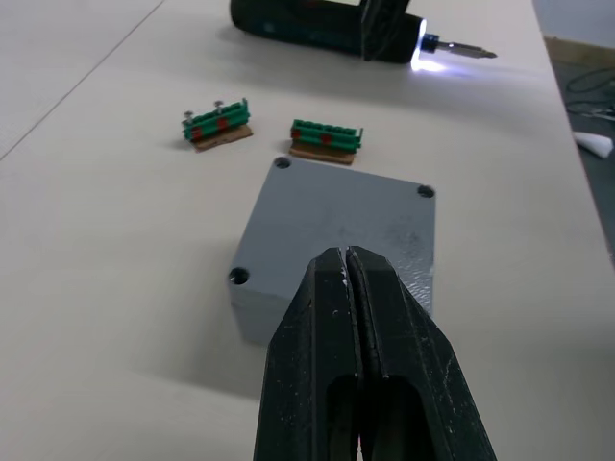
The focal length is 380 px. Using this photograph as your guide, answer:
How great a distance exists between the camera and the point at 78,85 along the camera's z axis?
29.2 centimetres

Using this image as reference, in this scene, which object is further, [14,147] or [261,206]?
[14,147]

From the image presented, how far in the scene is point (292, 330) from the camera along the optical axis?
6.6cm

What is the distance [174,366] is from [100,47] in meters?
0.299

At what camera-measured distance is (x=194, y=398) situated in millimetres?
156

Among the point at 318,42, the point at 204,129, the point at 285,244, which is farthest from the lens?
the point at 318,42

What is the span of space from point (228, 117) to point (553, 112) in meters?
0.259

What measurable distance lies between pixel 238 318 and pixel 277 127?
6.31 inches

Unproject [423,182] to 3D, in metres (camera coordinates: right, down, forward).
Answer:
(0.075, -0.030, 0.244)

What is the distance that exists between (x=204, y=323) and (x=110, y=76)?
9.22 inches

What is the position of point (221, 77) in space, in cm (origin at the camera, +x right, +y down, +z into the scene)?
(-6.9, -12.2, 30.4)

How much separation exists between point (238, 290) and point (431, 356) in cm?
8.8

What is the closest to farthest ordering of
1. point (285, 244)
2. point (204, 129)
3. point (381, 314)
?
point (381, 314), point (285, 244), point (204, 129)

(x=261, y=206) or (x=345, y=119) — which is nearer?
(x=261, y=206)

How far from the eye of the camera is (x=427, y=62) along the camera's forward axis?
335 millimetres

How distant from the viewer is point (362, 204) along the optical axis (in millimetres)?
163

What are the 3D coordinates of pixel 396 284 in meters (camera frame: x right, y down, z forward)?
(0.017, 0.011, 0.072)

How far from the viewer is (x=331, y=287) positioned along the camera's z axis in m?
0.071

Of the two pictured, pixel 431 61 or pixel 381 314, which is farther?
pixel 431 61

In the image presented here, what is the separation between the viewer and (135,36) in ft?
1.122

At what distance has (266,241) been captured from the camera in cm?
14.8

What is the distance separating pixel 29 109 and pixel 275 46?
0.660 ft

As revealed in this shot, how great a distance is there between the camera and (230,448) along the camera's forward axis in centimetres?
14.5
